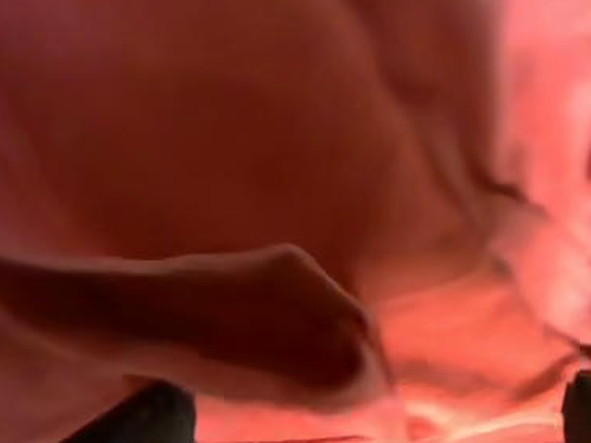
Say the depth of the spot at pixel column 164, row 119. Answer in meters. Just the number.
0.100
Say the depth of the spot at pixel column 188, row 204. Answer in meters. Just the number.
0.104
Say the depth of the spot at pixel column 146, row 224. Answer in meters. Just the number.
0.103
Say the depth of the spot at pixel column 59, row 21. Answer in meters. Just the number.
0.091
Say the depth of the spot at pixel column 520, row 394. Answer in meters. Just the number.
0.147
Say the depth of the spot at pixel column 43, row 204. Answer in meters. Just the number.
0.097
From the viewpoint of this shot, is the spot at pixel column 13, row 288 under 0.066 metres away?
No
